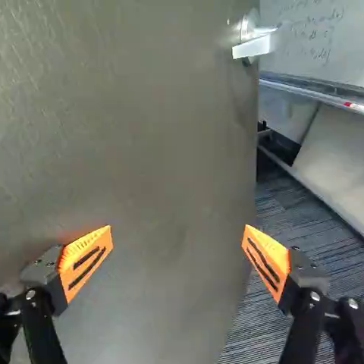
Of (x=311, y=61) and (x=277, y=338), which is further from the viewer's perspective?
(x=311, y=61)

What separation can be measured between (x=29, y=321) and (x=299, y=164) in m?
1.585

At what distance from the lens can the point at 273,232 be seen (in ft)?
3.655

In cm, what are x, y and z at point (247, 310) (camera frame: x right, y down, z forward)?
(30.0, 59.2, 82.1)

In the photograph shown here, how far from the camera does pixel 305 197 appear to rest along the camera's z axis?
127.3 centimetres

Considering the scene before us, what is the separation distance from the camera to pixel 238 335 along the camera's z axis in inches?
29.74

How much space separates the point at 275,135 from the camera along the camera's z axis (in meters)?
1.903

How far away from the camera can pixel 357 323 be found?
8.9cm

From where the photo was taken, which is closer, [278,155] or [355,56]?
[355,56]

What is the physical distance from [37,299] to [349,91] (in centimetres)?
122.6

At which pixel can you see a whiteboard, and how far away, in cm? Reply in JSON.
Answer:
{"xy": [346, 39], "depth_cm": 80.0}

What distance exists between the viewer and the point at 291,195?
1.314 meters

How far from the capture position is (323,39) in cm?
90.7

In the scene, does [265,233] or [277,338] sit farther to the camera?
[265,233]

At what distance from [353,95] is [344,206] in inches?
23.14

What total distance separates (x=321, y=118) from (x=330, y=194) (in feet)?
1.524

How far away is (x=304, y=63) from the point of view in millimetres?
1069

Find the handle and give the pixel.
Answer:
(253, 42)

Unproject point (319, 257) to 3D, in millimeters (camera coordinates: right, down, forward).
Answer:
(708, 390, 950)
